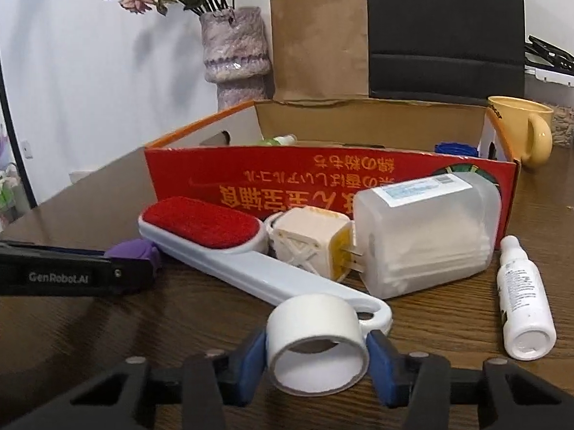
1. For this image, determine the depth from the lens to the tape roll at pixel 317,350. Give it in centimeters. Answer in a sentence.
Measured from the camera, the tape roll at pixel 317,350 is 14.8 centimeters away.
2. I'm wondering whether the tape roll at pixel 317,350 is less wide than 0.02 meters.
no
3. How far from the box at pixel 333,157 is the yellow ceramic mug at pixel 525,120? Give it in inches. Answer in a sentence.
The direct distance between the yellow ceramic mug at pixel 525,120 and the box at pixel 333,157 works out to 11.5 inches.
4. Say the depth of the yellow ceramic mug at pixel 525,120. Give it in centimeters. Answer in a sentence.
Relative to the camera, the yellow ceramic mug at pixel 525,120 sits at a depth of 37.7 centimeters.
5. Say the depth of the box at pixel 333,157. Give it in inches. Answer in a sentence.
From the viewpoint of this photo, the box at pixel 333,157 is 10.0 inches away.
